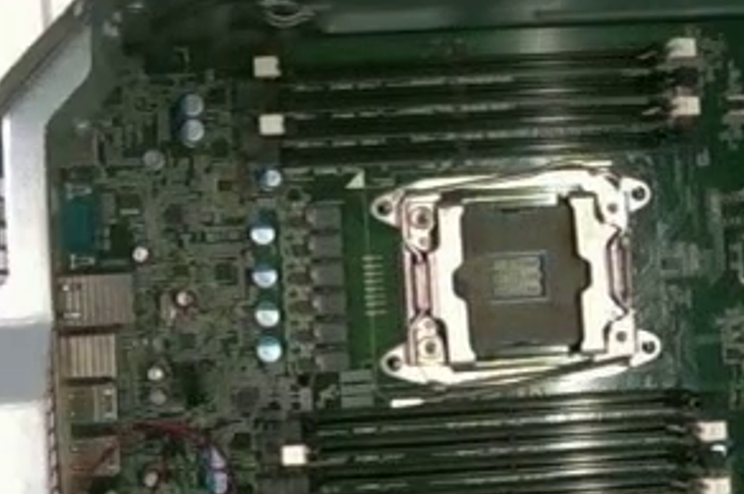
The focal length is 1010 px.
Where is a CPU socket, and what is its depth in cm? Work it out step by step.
Position in the image: (515, 255)
Edge pixels: (406, 284), (627, 269)
Span in pixels = sqrt((627 - 406)^2 + (284 - 269)^2) = 222 px
True span: about 8.1 cm
Distance from the camera = focal length * true span / span in pixels = 1010 * 8.1 / 222 = 36.9 cm
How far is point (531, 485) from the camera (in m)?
0.361
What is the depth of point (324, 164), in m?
0.361
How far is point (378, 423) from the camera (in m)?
0.360
